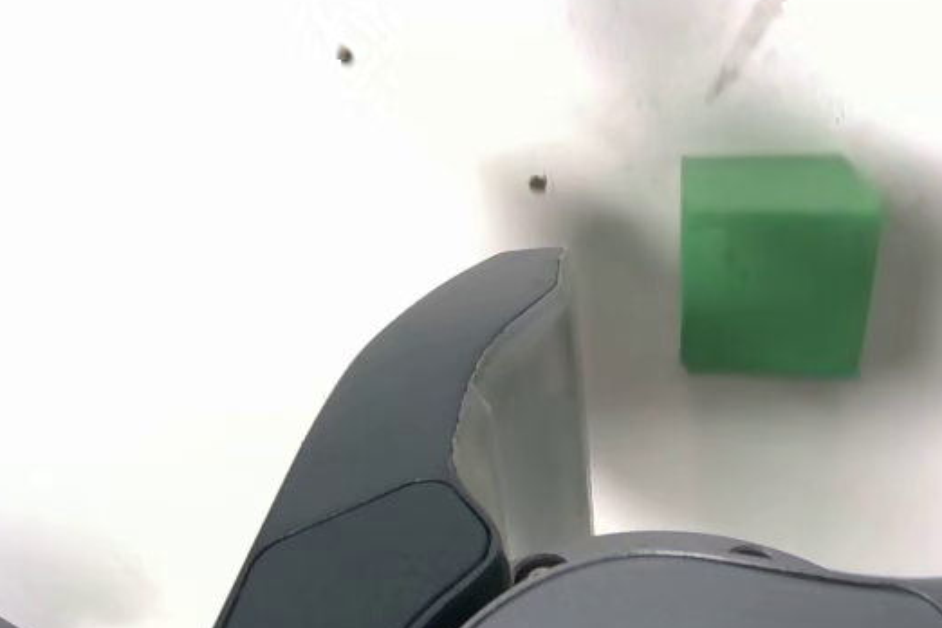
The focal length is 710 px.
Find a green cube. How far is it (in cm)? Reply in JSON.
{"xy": [778, 230], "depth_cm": 14.2}
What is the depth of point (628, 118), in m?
0.174
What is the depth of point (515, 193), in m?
0.188
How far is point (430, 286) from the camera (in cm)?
20.5
